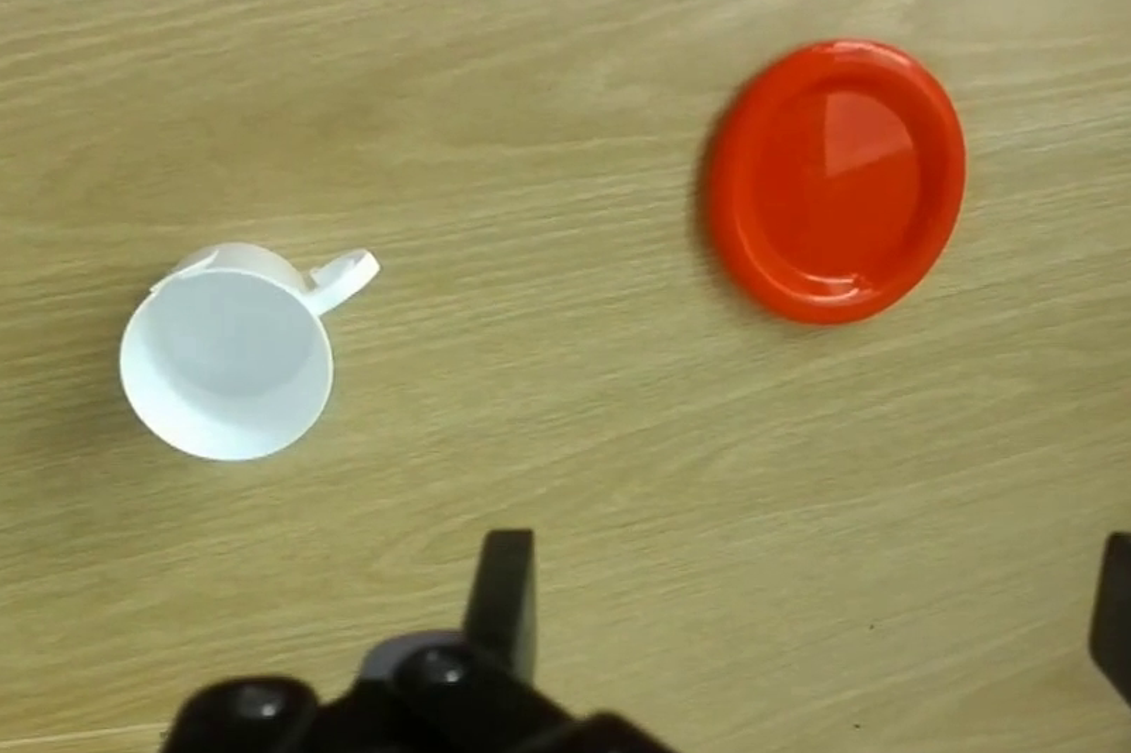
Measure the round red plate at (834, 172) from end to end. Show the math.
Actual span ≈ 12.8 cm
Edges: (835, 41), (835, 322)
Span in the image = 322 - 41 = 281 px
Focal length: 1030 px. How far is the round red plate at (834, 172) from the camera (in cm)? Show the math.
Distance = focal length * actual span / span in the image = 1030 * 12.8 / 281 = 46.9 cm
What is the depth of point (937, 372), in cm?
54.9
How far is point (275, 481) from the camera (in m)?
0.465
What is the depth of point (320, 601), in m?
0.492
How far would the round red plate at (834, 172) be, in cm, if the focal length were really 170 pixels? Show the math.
Distance = focal length * actual span / span in the image = 170 * 12.8 / 281 = 7.7 cm
